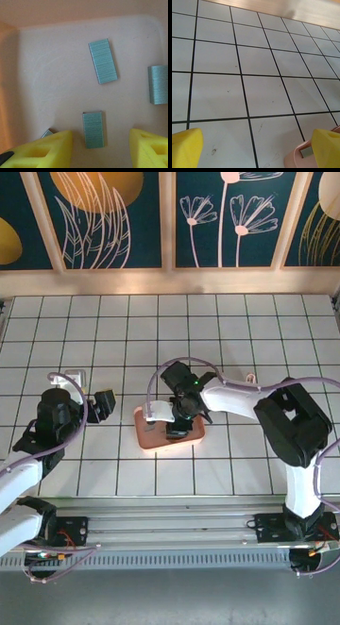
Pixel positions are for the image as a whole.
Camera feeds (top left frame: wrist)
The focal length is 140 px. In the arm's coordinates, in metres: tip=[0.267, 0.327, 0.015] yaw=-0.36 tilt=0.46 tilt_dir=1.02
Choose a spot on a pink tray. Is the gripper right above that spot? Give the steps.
Pink tray: pixel (55, 70)
Where the gripper would land: (99, 135)
Offset right in the picture ~ -0.029 m
Offset up in the picture ~ 0.046 m
Picture right, in the arm's axes = (cos(yaw), sin(yaw)) = (cos(-0.36), sin(-0.36)) = (0.936, -0.352)
Picture up, in the arm's axes = (-sin(yaw), cos(yaw)) = (0.352, 0.936)
Move = offset right * picture right + offset up * picture up = -0.029 * (0.936, -0.352) + 0.046 * (0.352, 0.936) = (-0.011, 0.053) m
Goal = tip + move = (0.267, 0.327) + (-0.011, 0.053) = (0.256, 0.380) m
Distance to move = sqrt((-0.011)**2 + 0.053**2) = 0.054 m
Lined up (within 0.02 m)? 0.054 >= 0.02, so no
